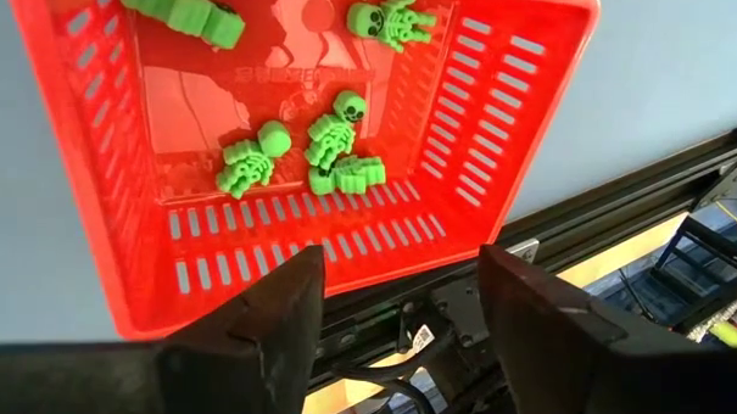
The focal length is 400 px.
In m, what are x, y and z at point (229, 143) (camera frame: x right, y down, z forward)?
(-0.054, -0.025, 0.153)

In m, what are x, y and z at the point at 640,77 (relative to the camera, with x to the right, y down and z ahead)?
(0.176, -0.084, 0.253)

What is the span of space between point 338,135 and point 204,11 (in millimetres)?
67

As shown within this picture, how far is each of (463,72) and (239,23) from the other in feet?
0.31

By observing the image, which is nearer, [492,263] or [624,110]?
[492,263]

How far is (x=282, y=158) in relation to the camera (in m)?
0.17

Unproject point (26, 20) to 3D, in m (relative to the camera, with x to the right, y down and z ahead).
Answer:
(-0.058, -0.032, 0.066)

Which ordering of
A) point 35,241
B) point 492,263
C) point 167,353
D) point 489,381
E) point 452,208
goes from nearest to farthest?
point 167,353 → point 492,263 → point 35,241 → point 452,208 → point 489,381

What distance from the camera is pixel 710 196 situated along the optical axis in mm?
414

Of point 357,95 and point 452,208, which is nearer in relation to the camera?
point 357,95

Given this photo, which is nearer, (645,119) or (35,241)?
(35,241)

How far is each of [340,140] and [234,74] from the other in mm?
48

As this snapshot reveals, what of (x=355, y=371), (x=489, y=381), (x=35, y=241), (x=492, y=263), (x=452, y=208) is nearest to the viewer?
(x=492, y=263)

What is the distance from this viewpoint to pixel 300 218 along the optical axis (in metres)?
0.17

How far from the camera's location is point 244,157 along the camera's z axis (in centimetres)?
14.9

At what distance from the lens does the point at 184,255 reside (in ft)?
0.48

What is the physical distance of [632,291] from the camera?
108.79 inches

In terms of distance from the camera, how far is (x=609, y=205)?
0.32 metres

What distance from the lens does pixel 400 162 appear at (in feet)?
0.65

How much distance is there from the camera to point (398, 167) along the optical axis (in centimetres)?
20.0

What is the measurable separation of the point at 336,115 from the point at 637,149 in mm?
267

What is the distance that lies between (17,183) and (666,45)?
34.0 centimetres

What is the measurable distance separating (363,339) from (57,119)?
0.741ft
